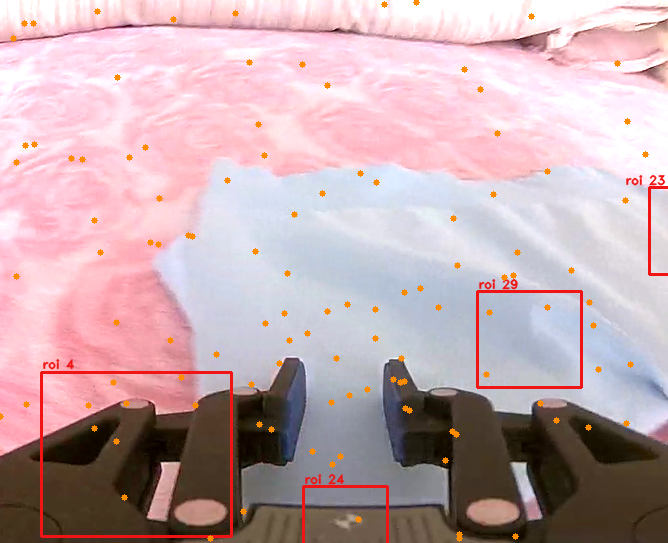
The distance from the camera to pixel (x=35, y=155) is 32 cm.
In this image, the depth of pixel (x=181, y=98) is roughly 41 cm.
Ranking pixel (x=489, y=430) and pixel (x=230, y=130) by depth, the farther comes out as pixel (x=230, y=130).
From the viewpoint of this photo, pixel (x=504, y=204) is 32 cm away.
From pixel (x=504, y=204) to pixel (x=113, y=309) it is 25 cm.
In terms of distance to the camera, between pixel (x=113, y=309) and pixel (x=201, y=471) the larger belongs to pixel (x=113, y=309).
